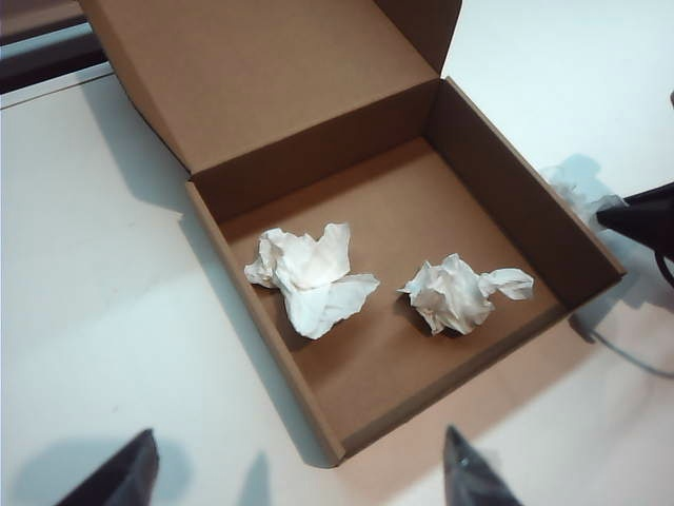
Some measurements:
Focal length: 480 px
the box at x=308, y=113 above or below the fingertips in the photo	above
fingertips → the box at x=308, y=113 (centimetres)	26.7
